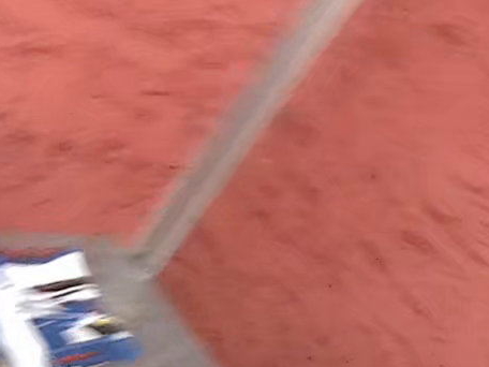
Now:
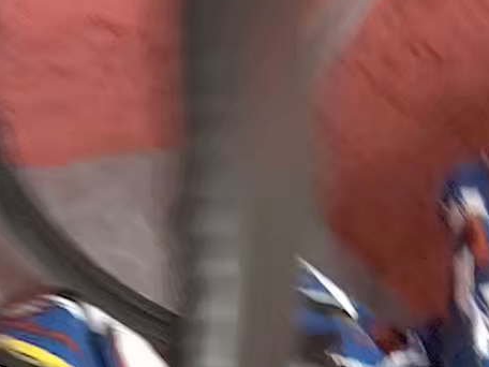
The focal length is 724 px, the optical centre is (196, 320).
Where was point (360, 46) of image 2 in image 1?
[242, 173]
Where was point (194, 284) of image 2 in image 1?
moved
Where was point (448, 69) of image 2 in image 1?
[317, 202]
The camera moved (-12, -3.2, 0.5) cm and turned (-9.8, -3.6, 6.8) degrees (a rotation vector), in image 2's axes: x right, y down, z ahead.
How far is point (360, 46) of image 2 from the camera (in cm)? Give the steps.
Match in image 1: (242, 173)
Lens distortion: small, but non-square pixels can throw off triangulation
Estimated depth ~ 92.1 cm
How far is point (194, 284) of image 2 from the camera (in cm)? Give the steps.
Match in image 1: it moved, so can't triangulate
Estimated depth ~ 6.6 cm
